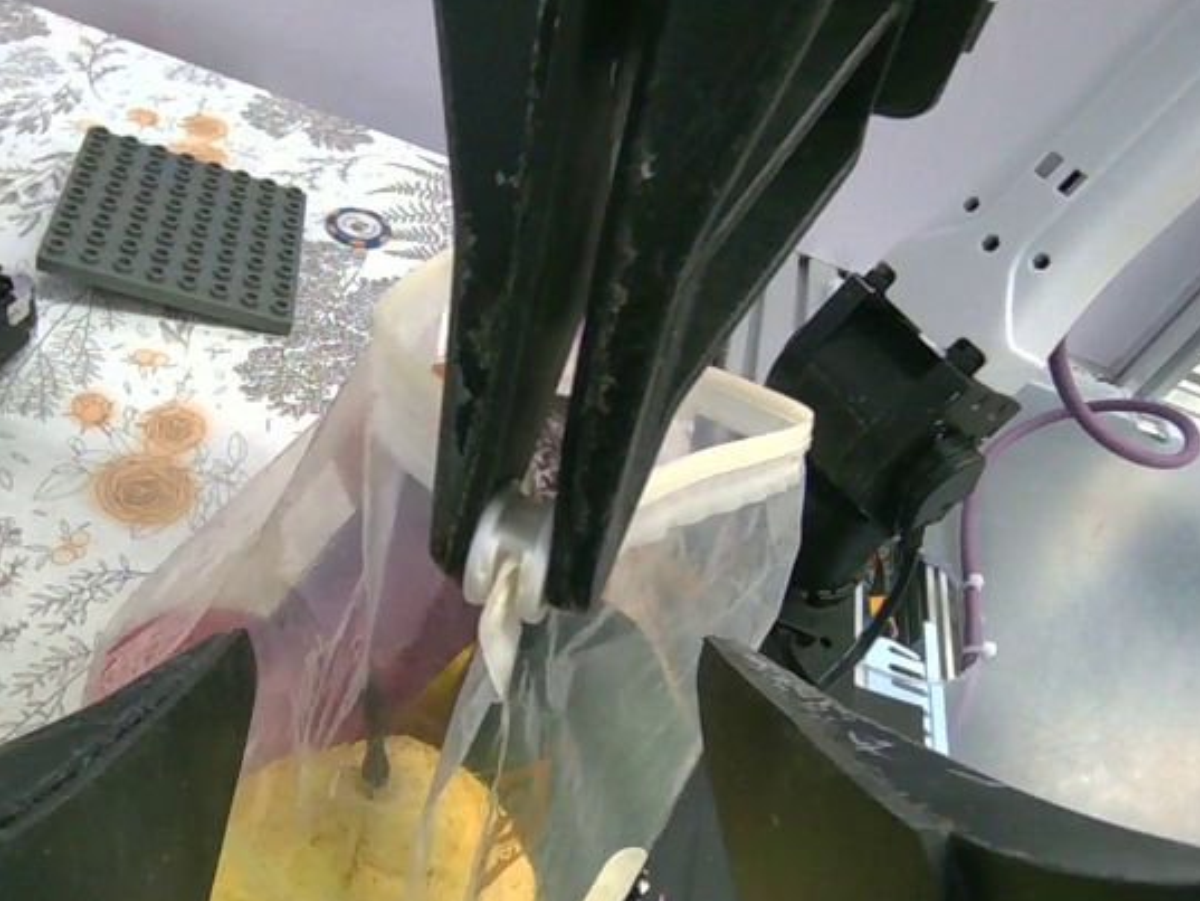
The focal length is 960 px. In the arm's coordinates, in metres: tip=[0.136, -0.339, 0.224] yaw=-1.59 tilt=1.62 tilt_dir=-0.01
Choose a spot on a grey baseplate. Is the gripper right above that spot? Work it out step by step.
Grey baseplate: at (175, 231)
Spot straight below the gripper: (471, 658)
Gap right in the image ≈ -0.128 m
Gap up in the image ≈ 0.386 m
Image right, in the arm's axes = (cos(yaw), sin(yaw)) = (cos(-1.59), sin(-1.59)) = (-0.019, -1.000)
Image up, in the arm's axes = (-sin(yaw), cos(yaw)) = (1.000, -0.019)
Move = gap right × image right + gap up × image up = -0.128 × (-0.019, -1.000) + 0.386 × (1.000, -0.019) = (0.388, 0.121) m
Target = tip + move = (0.136, -0.339) + (0.388, 0.121) = (0.524, -0.218) m
Distance to move = √(0.388² + 0.121²) = 0.406 m
Lined up (within 0.02 m)? 0.406 ≥ 0.02, so no
